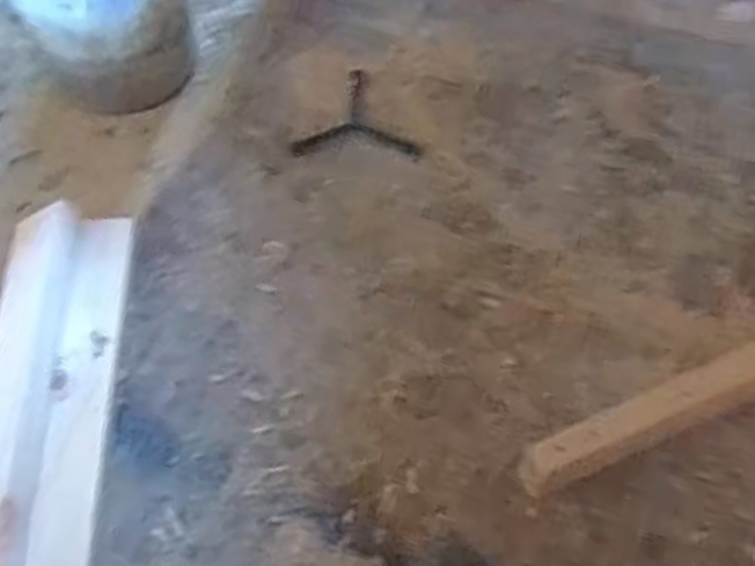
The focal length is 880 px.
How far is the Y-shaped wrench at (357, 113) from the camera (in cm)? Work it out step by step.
Opposite edges: (288, 147), (423, 150)
True span across the view: about 14.2 cm
Span in the image = sqrt((423 - 288)^2 + (150 - 147)^2) = 135 px
Depth = focal length * true span / span in the image = 880 * 14.2 / 135 = 92.6 cm
